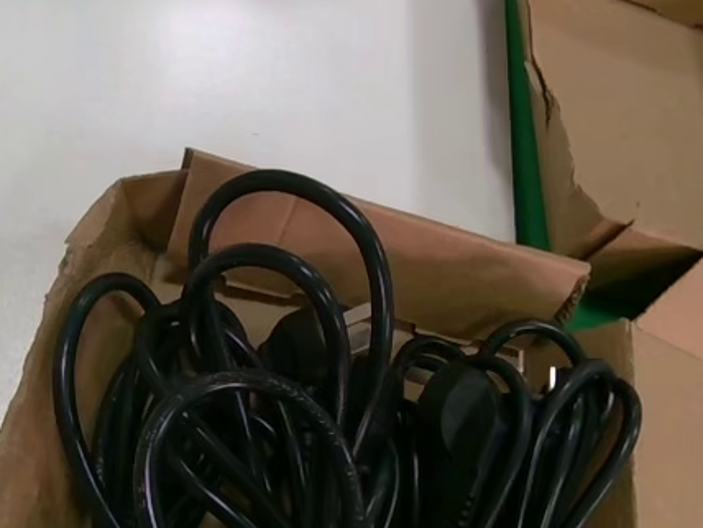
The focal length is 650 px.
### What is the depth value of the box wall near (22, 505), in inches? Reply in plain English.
The box wall near (22, 505) has a depth from the camera of 7.4 in.

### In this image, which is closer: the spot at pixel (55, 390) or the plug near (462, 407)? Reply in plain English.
Comparing the spot at pixel (55, 390) with the plug near (462, 407), the nearer to the camera is the spot at pixel (55, 390).

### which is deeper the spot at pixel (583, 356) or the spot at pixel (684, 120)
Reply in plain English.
Between the spot at pixel (684, 120) and the spot at pixel (583, 356), the one that lies farther from the camera is the spot at pixel (684, 120).

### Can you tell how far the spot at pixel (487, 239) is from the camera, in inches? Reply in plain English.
The z-distance from the camera to the spot at pixel (487, 239) is 10.6 in.

